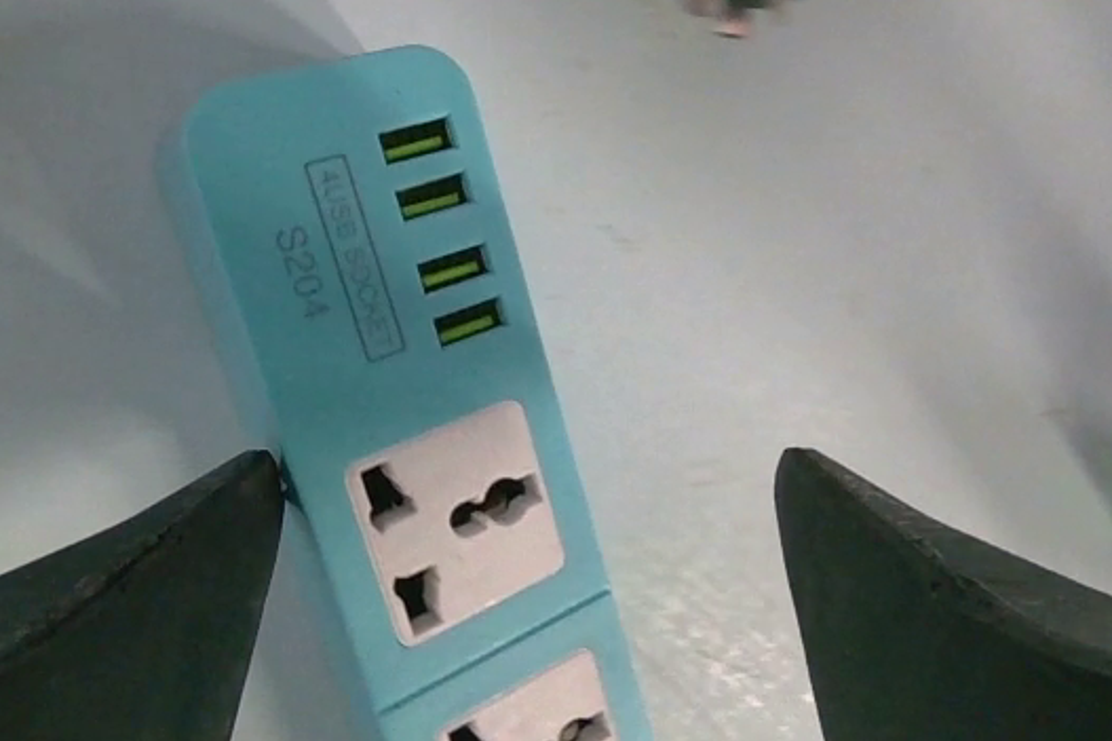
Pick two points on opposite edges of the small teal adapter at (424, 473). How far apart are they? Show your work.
Physical size ≈ 4.7 cm
Endpoints: (295, 510), (564, 435)
Apparent size = √((564 - 295)² + (510 - 435)²) = 279 px
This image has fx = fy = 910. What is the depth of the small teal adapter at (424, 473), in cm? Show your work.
Depth = focal length · physical size / apparent size = 910 · 4.7 / 279 = 15.3 cm
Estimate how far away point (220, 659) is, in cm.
11.9
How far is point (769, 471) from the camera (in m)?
0.230
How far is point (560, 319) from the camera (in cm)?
19.8
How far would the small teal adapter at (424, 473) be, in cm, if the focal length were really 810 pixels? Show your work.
Depth = focal length · physical size / apparent size = 810 · 4.7 / 279 = 13.6 cm
